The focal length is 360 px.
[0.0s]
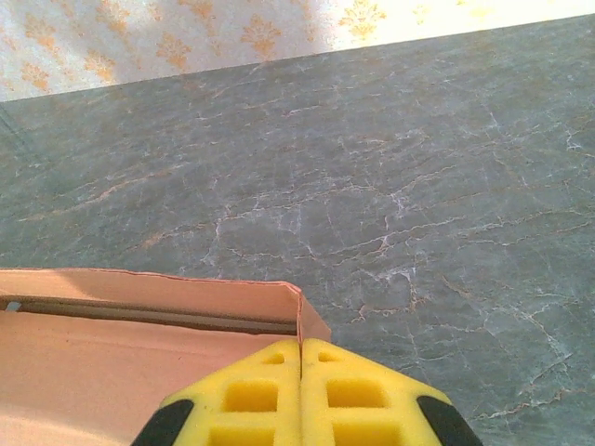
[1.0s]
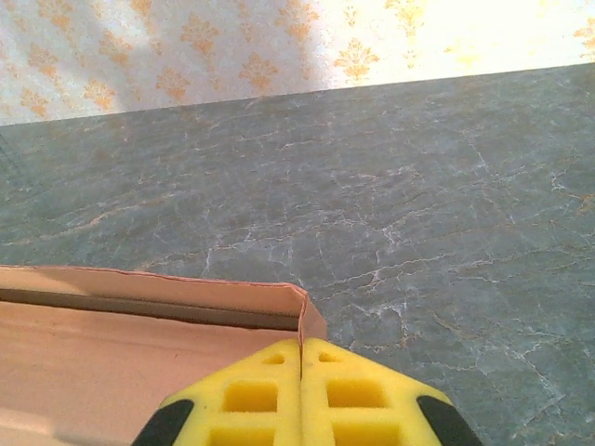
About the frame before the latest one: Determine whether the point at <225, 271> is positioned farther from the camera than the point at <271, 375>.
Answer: Yes.
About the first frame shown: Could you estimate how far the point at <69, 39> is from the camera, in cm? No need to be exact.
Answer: The range from the camera to the point at <69, 39> is 57cm.
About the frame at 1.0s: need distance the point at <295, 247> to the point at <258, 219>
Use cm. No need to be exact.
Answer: Straight-line distance, the point at <295, 247> to the point at <258, 219>: 5cm.
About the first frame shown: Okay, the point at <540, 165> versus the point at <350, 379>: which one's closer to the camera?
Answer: Of the point at <540, 165> and the point at <350, 379>, the shallower in depth is the point at <350, 379>.
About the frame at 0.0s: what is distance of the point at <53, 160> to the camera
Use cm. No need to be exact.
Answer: The point at <53, 160> is at a depth of 47cm.
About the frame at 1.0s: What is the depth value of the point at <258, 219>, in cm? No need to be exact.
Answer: Along the camera's viewing axis, the point at <258, 219> is 33cm out.
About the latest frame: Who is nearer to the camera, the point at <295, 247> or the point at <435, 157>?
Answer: Of the point at <295, 247> and the point at <435, 157>, the lower depth value goes to the point at <295, 247>.
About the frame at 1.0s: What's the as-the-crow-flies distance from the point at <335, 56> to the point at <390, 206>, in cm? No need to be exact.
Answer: Going straight from the point at <335, 56> to the point at <390, 206> covers 28cm.
